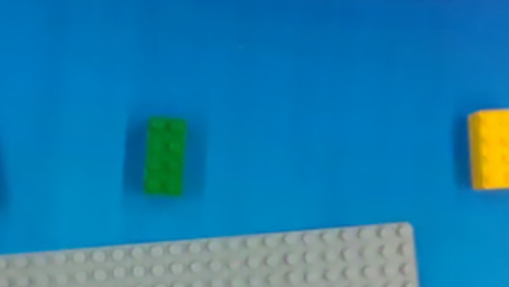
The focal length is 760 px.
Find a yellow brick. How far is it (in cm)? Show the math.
Location: (492, 124)
Endpoints: (492, 111), (497, 189)
Size in pixels = sqrt((497 - 492)^2 + (189 - 111)^2) = 78 px
Real size ≈ 3.2 cm
Depth = focal length * real size / size in pixels = 760 * 3.2 / 78 = 31.2 cm
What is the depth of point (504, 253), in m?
0.322
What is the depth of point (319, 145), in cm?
32.0
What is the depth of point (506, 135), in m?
0.313
